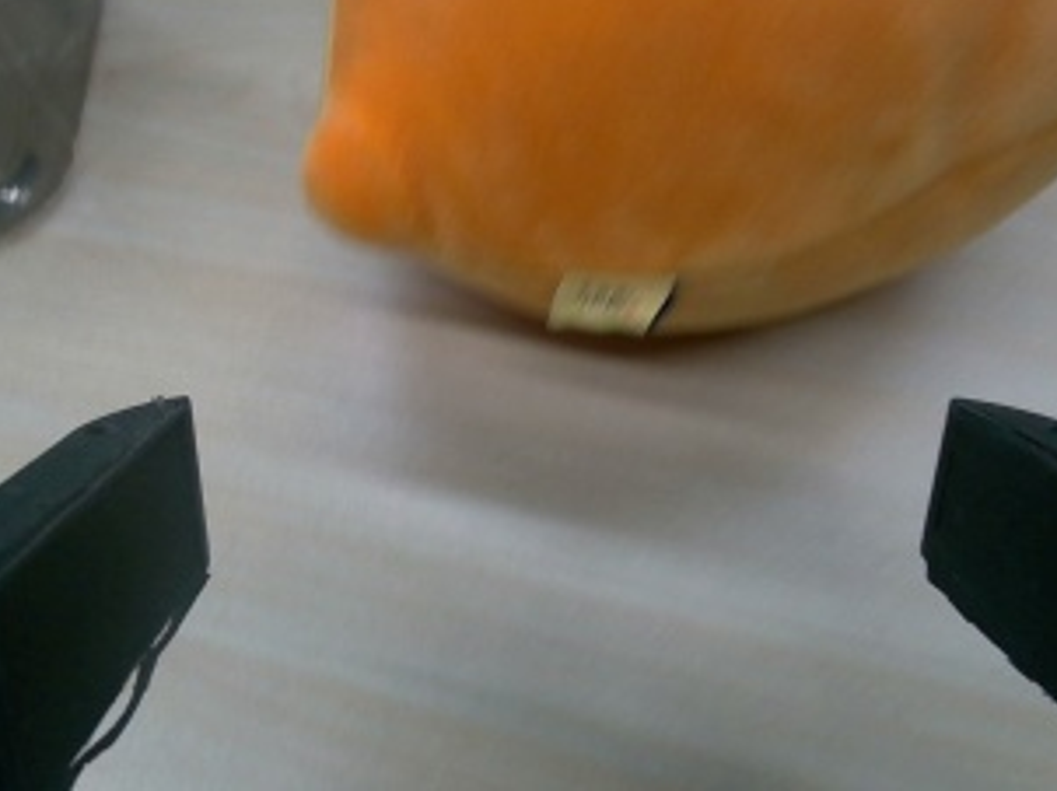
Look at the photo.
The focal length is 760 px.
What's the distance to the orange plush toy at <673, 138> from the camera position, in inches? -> 4.2in from the camera.
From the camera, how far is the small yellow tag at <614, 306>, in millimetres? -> Looks like 120mm.
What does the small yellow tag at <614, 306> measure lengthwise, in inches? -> close to 0.7in
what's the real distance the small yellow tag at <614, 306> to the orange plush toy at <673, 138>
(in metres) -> I'd say 0.027m.
